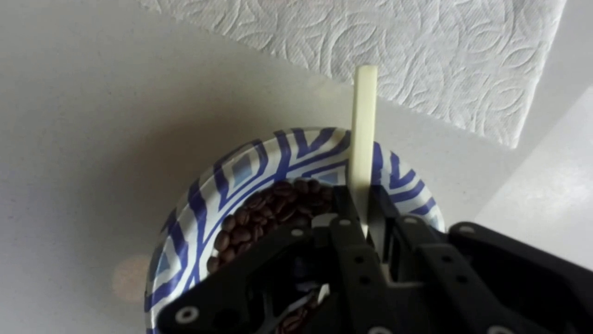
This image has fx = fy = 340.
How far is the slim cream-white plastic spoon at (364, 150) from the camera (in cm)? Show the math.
Real span ~ 1.0 cm
Edge pixels: (350, 149), (373, 151)
Apparent span = sqrt((373 - 350)**2 + (151 - 149)**2) = 23 px
Depth = focal length * real span / apparent span = 340 * 1.0 / 23 = 14.8 cm
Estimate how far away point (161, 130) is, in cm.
17.2
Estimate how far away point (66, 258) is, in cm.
16.8
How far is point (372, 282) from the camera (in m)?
0.09
